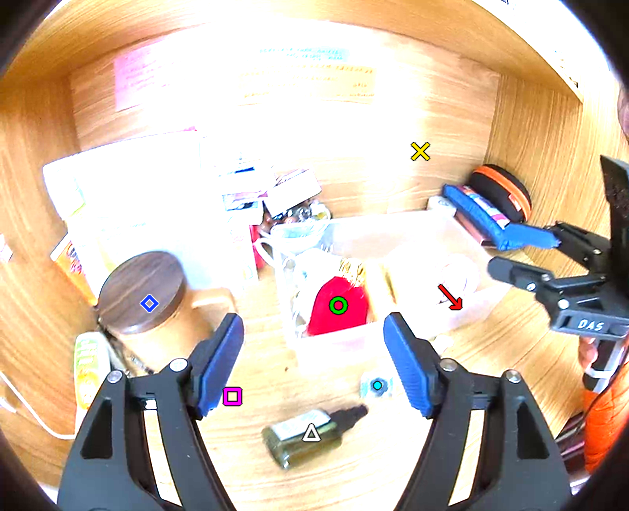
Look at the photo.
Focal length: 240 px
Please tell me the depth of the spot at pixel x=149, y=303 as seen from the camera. Looking through the camera, the spot at pixel x=149, y=303 is about 14 cm away.
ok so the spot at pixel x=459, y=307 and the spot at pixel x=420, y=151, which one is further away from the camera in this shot In this photo, of the spot at pixel x=459, y=307 and the spot at pixel x=420, y=151, the more distant one is the spot at pixel x=420, y=151.
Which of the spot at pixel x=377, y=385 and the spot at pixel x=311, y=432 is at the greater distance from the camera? Seen from the camera, of the spot at pixel x=377, y=385 and the spot at pixel x=311, y=432 the further one is the spot at pixel x=377, y=385.
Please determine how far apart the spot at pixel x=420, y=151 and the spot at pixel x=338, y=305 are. The spot at pixel x=420, y=151 and the spot at pixel x=338, y=305 sit about 34 cm from each other.
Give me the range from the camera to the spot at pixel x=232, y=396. The camera sees the spot at pixel x=232, y=396 at a depth of 20 cm.
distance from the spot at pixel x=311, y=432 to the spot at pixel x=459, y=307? A string stretched from the spot at pixel x=311, y=432 to the spot at pixel x=459, y=307 would measure 18 cm.
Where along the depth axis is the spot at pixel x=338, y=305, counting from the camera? The depth of the spot at pixel x=338, y=305 is 22 cm.
